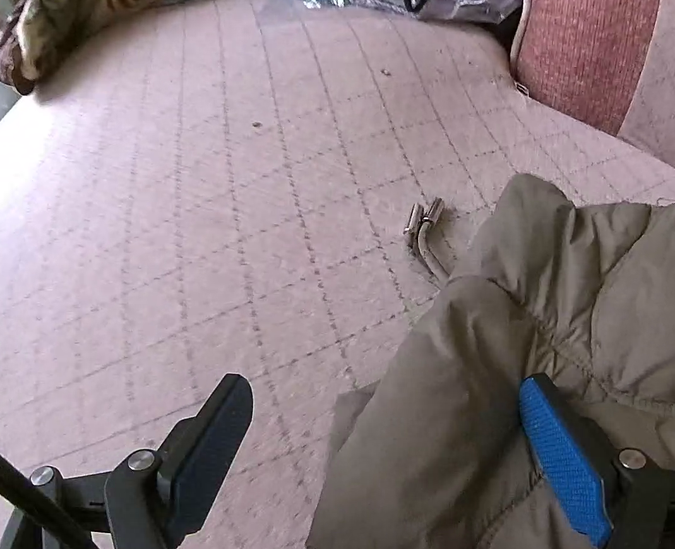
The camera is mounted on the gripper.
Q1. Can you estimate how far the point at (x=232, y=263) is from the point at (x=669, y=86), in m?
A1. 0.343

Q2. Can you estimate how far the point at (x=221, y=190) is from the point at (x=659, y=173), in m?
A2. 0.319

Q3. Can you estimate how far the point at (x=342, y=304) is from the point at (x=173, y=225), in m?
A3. 0.106

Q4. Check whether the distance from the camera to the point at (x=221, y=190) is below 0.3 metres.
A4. Yes

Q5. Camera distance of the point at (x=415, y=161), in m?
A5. 0.216

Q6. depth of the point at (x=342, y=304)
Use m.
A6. 0.175

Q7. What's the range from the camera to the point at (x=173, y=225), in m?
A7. 0.202

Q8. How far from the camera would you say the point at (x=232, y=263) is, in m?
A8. 0.188

